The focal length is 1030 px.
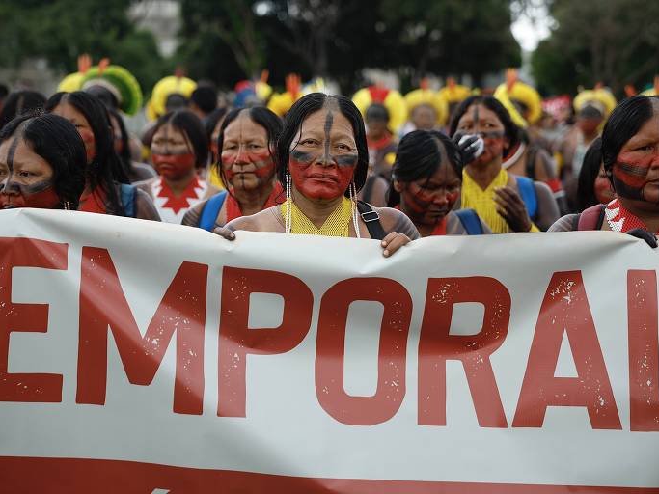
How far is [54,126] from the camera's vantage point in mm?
3646

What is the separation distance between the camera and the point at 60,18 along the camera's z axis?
34.9 m

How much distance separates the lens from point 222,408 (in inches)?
124

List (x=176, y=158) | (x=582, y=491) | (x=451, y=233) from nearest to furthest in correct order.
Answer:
(x=582, y=491), (x=451, y=233), (x=176, y=158)

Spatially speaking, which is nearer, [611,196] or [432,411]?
[432,411]

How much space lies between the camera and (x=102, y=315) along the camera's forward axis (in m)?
3.23

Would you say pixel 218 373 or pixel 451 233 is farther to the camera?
pixel 451 233

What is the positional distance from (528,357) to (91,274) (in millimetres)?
1399

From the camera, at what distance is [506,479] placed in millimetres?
3086

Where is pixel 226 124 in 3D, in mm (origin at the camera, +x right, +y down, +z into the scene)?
(-480, -568, 4790)

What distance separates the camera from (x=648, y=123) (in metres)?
3.42

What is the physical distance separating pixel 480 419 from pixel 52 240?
1.45 m

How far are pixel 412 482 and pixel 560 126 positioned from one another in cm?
1344

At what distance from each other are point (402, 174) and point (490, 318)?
1.34 metres

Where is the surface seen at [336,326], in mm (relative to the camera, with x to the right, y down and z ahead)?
(21, 253, 3272)

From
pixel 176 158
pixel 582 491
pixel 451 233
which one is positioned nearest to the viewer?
pixel 582 491

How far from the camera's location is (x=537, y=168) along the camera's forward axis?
693cm

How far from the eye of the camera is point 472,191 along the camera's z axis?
215 inches

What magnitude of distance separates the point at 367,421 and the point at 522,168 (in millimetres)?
4085

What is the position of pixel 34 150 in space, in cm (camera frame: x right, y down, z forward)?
(-102, -33, 356)

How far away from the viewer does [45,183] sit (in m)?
3.55

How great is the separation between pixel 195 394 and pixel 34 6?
122 ft

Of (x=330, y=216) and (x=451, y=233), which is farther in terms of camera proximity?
(x=451, y=233)
